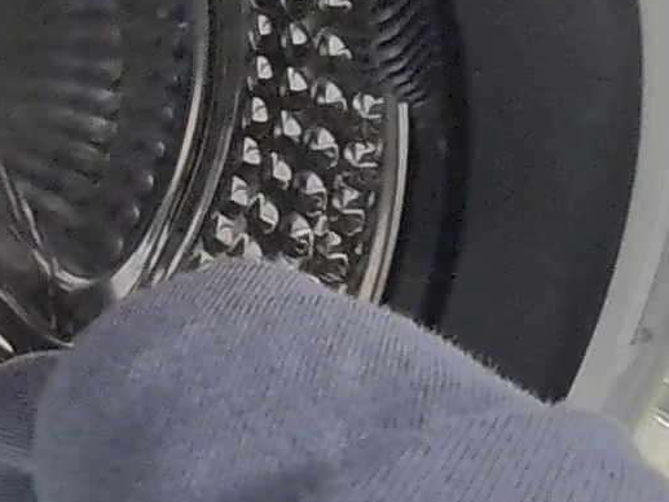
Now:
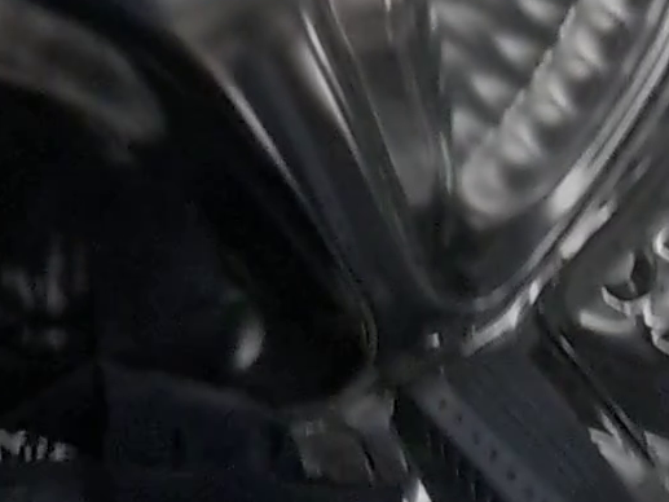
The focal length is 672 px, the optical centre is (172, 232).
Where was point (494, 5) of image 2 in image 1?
[58, 162]
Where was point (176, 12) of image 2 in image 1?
out of view
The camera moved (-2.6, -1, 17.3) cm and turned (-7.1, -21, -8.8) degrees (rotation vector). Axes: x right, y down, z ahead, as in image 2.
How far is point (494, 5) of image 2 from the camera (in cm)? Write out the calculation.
In image 1: (58, 162)
Lens distortion: too large to triangulate
Estimated depth ≈ 22.0 cm
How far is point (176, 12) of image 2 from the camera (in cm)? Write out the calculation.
In image 1: out of view, so can't triangulate
Estimated depth ≈ 18.0 cm
